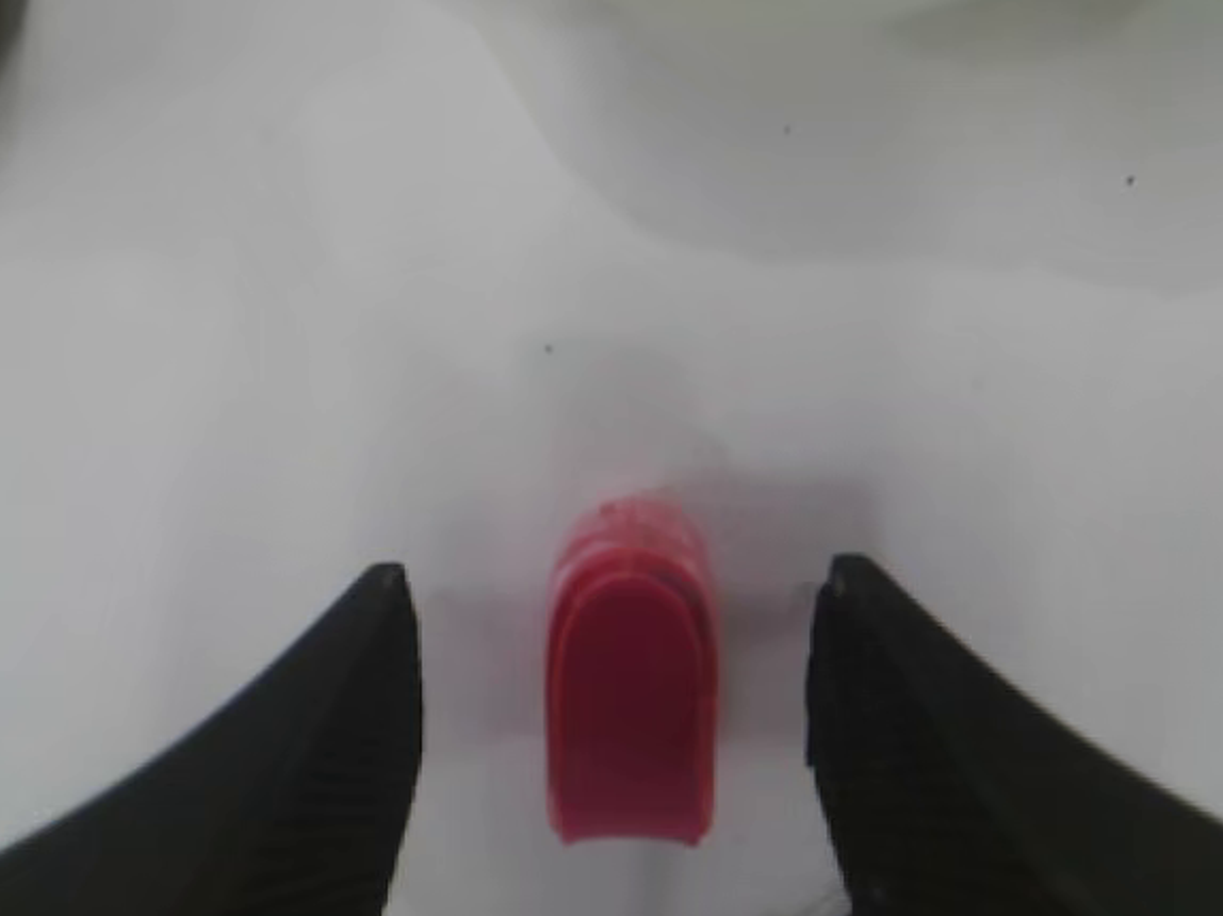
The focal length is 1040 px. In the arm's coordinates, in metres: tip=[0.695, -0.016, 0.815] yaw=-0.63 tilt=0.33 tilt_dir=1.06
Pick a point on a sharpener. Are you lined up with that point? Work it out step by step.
Sharpener: pixel (633, 699)
Where the gripper would land: (607, 589)
Offset right in the image ≈ 0.002 m
Offset up in the image ≈ -0.010 m
Image right, in the arm's axes = (cos(yaw), sin(yaw)) = (cos(-0.63), sin(-0.63)) = (0.808, -0.589)
Image up, in the arm's axes = (-sin(yaw), cos(yaw)) = (0.589, 0.808)
Move = offset right × image right + offset up × image up = 0.002 × (0.808, -0.589) + (-0.010) × (0.589, 0.808) = (-0.004, -0.009) m
New position = tip + move = (0.695, -0.016) + (-0.004, -0.009) = (0.691, -0.025) m
Length of the move = √((-0.004)² + (-0.009)²) = 0.010 m
Lined up (within 0.02 m)? 0.010 < 0.02, so yes
